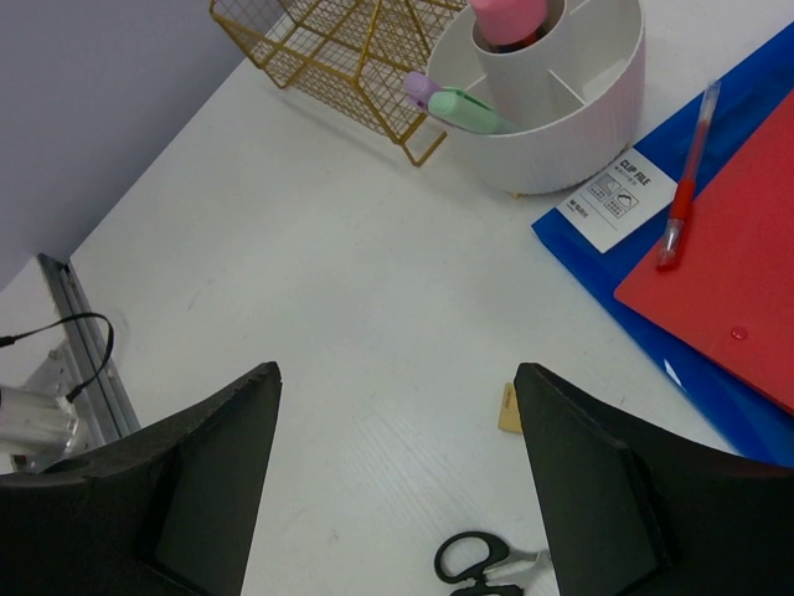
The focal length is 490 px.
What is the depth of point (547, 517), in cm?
11.9
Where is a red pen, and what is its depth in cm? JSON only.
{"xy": [671, 251], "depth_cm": 31.6}
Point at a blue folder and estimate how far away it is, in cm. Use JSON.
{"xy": [757, 427], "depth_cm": 27.5}
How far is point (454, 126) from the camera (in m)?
0.321
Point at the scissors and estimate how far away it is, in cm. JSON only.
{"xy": [503, 555], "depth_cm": 30.7}
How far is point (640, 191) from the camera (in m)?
0.346
